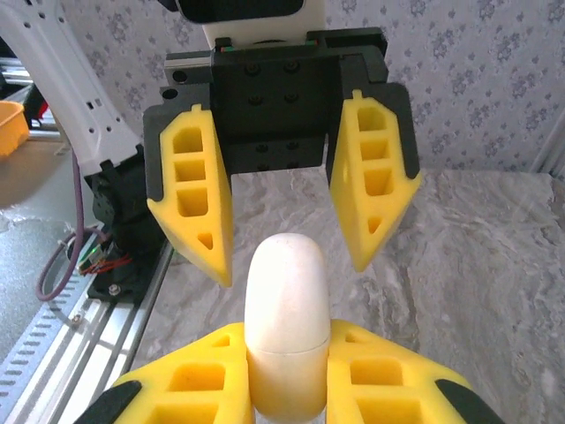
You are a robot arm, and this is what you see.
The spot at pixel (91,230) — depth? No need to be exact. 21 inches
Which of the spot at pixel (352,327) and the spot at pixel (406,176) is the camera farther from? the spot at pixel (406,176)
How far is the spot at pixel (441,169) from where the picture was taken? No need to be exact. 28 inches
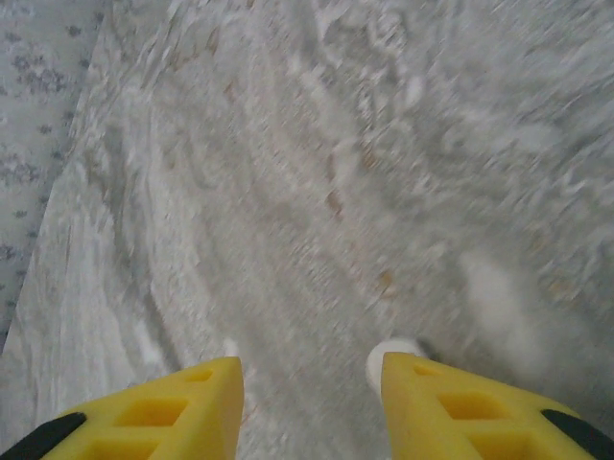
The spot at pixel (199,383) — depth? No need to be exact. 3 inches
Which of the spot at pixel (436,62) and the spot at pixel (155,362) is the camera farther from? the spot at pixel (155,362)
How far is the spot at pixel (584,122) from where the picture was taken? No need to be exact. 3 inches
